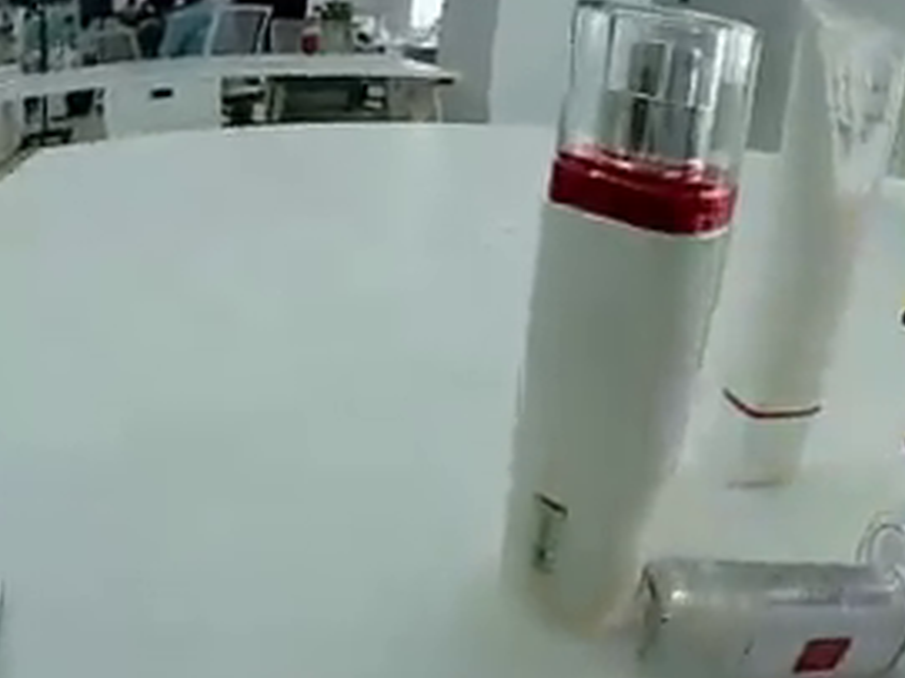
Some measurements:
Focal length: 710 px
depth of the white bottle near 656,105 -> Approximately 0.141 metres.
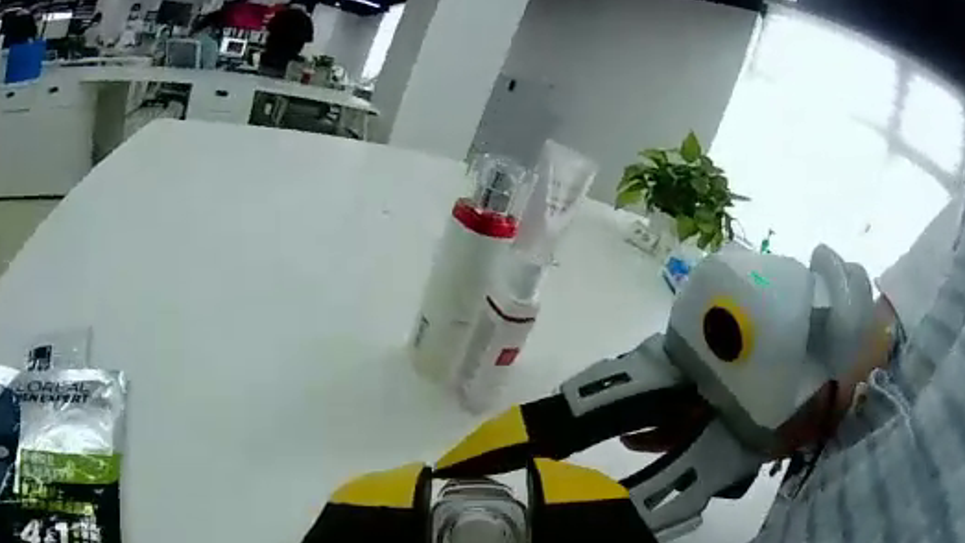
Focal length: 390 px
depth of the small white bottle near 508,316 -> Approximately 0.238 metres.
